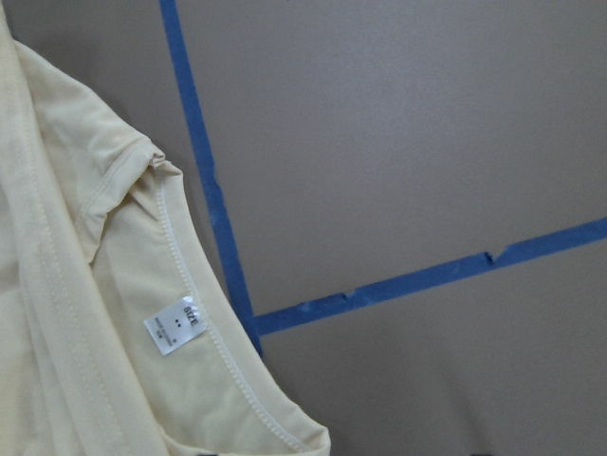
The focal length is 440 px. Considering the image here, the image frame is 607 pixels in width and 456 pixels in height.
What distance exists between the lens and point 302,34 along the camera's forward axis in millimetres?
263

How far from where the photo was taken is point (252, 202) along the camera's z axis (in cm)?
23.8

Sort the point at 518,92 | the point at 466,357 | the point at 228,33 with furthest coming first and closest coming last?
the point at 228,33 → the point at 518,92 → the point at 466,357

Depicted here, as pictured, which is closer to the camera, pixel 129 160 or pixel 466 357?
pixel 466 357

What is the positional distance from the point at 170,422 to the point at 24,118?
0.19 meters

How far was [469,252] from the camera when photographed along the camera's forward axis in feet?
0.72

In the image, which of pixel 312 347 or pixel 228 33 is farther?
pixel 228 33

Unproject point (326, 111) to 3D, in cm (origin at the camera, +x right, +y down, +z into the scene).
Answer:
(1.2, -6.5, 24.9)

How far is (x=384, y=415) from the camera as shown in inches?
8.00

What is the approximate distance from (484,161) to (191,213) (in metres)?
0.16

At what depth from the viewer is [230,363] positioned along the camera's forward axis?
0.21 metres

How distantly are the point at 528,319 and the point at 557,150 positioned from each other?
91mm

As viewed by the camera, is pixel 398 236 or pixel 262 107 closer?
pixel 398 236

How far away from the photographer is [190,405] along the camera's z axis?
8.31 inches

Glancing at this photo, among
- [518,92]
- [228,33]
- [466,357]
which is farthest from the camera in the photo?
[228,33]

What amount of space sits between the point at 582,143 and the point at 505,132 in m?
0.04

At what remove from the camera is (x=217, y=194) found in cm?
24.1

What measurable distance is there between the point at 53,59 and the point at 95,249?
5.15 inches

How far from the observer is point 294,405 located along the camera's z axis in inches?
8.10

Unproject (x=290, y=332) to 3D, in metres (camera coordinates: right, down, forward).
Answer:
(-0.007, 0.052, 0.217)

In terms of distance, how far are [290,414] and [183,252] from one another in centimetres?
9.8

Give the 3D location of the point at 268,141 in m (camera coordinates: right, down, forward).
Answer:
(-0.020, -0.048, 0.247)

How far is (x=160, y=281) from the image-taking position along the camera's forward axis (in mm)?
230
